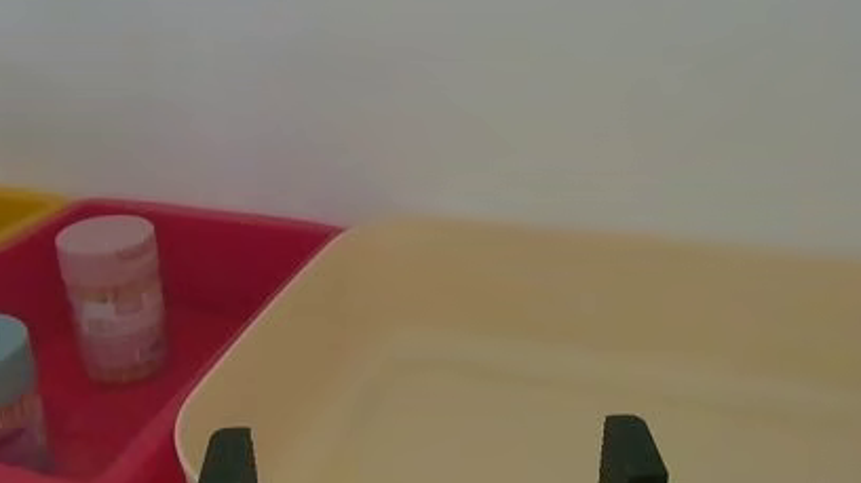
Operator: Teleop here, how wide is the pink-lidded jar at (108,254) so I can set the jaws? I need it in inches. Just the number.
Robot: 1.8
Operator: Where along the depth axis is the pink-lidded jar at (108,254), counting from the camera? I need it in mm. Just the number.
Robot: 412
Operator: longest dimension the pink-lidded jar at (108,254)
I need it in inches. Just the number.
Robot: 3.4
